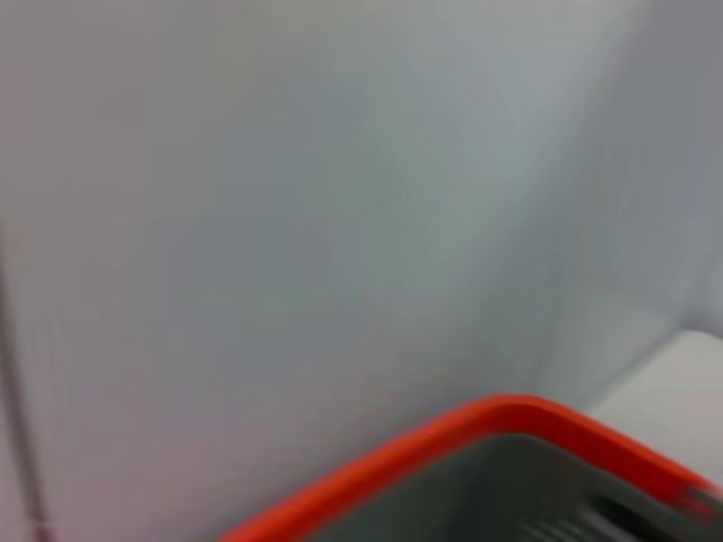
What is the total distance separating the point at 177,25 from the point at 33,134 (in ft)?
0.208

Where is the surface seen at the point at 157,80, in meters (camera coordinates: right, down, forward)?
(-0.071, -0.070, 0.251)

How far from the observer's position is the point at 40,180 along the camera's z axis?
0.237 m

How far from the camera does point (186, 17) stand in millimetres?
249

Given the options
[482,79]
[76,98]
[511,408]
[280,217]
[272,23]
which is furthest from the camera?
[511,408]

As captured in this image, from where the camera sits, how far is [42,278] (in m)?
0.251

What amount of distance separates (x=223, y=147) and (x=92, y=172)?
0.176 ft

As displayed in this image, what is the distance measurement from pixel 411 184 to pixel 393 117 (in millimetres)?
42

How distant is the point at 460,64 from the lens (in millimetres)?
354

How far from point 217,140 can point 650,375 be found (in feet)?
2.001

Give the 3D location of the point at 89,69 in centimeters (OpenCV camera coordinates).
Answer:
(-8.9, -6.9, 23.3)

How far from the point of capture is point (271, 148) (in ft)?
0.970

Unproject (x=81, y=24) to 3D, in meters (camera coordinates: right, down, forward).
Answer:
(-0.089, -0.082, 0.227)

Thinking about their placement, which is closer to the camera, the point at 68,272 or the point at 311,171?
the point at 68,272

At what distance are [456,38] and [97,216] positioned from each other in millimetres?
196

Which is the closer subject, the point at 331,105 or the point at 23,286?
the point at 23,286

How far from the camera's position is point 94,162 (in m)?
0.246

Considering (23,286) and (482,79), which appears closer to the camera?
(23,286)

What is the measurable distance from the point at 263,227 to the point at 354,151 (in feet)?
0.191

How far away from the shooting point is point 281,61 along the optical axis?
0.926ft

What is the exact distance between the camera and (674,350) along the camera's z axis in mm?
777

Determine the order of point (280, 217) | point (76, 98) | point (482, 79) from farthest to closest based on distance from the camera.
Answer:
point (482, 79), point (280, 217), point (76, 98)

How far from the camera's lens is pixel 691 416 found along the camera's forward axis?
0.685 meters
